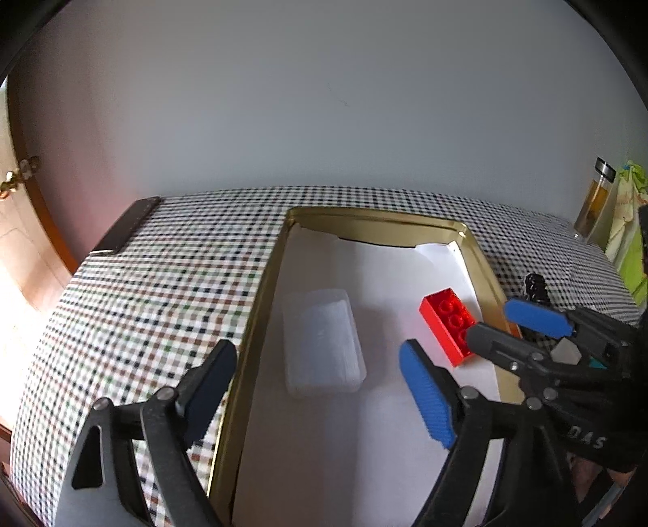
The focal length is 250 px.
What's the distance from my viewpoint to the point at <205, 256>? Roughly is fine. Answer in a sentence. The distance from the camera to the point at <205, 256> is 26 cm.
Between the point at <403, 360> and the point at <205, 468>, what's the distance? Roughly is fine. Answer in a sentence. A string stretched from the point at <403, 360> to the point at <205, 468> would measure 15 cm.
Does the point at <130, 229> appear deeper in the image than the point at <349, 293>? yes
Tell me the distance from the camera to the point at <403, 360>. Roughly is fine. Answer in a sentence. In this image, the depth of the point at <403, 360> is roughly 11 cm.
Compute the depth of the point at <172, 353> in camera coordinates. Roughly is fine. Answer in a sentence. In this image, the depth of the point at <172, 353> is roughly 18 cm.
